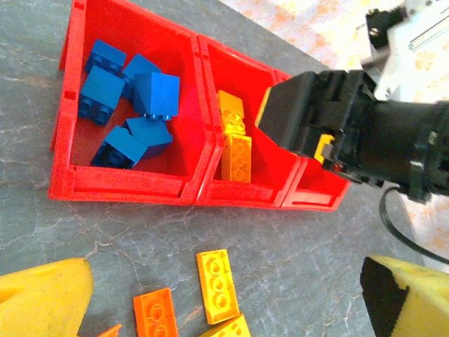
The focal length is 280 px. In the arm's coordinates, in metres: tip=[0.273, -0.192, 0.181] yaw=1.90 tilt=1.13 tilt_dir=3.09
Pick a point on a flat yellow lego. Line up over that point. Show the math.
Flat yellow lego: at (219, 284)
Spot straight below the gripper: (92, 305)
Offset right in the picture ≈ 0.111 m
Offset up in the picture ≈ 0.023 m
Picture right, in the arm's axes = (cos(yaw), sin(yaw)) = (cos(1.90), sin(1.90)) = (-0.323, 0.946)
Picture up, in the arm's axes = (-sin(yaw), cos(yaw)) = (-0.946, -0.323)
Move = offset right × picture right + offset up × picture up = 0.111 × (-0.323, 0.946) + 0.023 × (-0.946, -0.323) = (-0.058, 0.098) m
Target = tip + move = (0.273, -0.192) + (-0.058, 0.098) = (0.215, -0.094) m
Length of the move = √((-0.058)² + 0.098²) = 0.114 m
Lined up already (within 0.02 m)? 0.114 ≥ 0.02, so no
